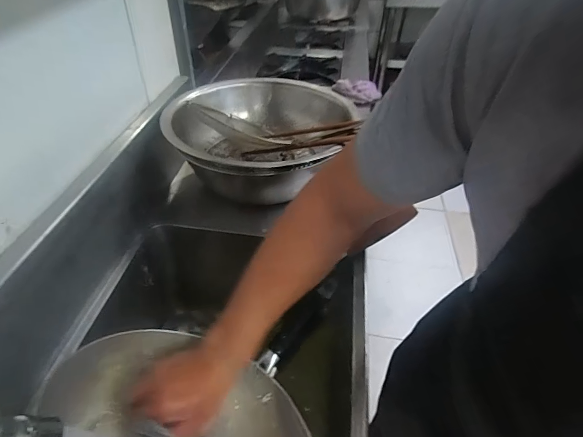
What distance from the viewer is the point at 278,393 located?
478 mm

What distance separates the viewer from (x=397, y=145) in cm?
30.7

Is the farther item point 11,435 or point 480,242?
point 480,242

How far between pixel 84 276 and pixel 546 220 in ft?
1.683

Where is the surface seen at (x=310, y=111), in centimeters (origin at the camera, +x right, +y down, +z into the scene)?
(3.6, -21.3, 74.6)

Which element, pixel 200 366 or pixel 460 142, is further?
pixel 200 366

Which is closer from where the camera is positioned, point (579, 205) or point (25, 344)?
point (579, 205)

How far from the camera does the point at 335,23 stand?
6.145 feet

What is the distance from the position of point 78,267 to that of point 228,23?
1.245m

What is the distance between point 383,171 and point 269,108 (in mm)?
537

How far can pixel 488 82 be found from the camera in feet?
0.750

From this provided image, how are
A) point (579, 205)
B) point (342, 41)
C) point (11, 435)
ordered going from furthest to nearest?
point (342, 41)
point (579, 205)
point (11, 435)

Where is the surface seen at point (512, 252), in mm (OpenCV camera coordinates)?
(151, 23, 273)

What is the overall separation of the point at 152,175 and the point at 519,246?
2.062ft

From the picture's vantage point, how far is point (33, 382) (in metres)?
0.415

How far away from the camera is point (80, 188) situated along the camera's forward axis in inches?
18.61

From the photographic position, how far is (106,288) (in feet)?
1.738

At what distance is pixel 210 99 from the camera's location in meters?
0.761

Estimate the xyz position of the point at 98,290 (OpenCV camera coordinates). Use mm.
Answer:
(-280, 104, 517)

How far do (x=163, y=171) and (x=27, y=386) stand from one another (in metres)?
0.437

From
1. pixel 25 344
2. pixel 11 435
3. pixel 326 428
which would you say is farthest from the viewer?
pixel 326 428

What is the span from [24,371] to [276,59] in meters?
1.417

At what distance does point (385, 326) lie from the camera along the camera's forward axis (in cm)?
143.6
